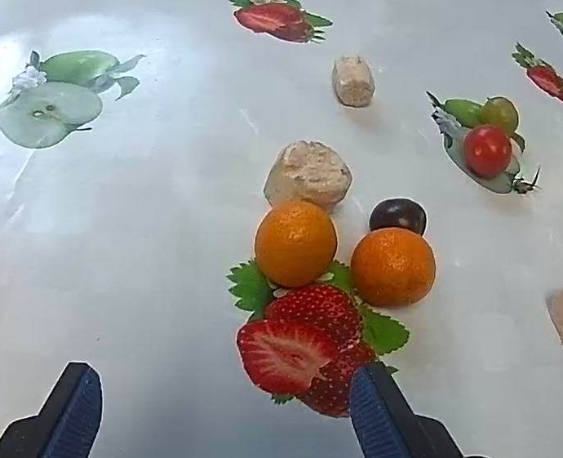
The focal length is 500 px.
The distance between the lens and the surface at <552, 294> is 0.25m.
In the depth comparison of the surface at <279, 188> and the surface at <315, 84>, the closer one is the surface at <279, 188>.
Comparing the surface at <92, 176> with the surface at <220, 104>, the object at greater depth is the surface at <220, 104>.
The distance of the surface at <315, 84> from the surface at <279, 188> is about 0.11m.
